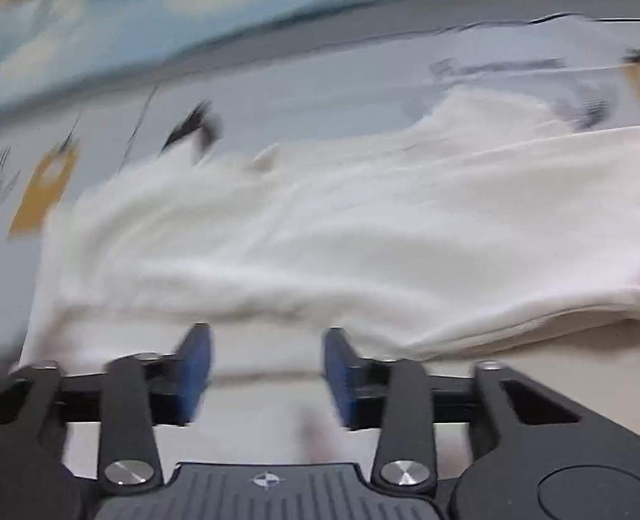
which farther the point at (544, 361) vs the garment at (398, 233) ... garment at (398, 233)
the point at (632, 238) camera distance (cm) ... 24.4
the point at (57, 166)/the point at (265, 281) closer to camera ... point at (265, 281)
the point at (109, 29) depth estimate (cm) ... 55.8
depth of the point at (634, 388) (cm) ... 21.8
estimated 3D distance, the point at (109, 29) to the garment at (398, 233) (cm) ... 52.3
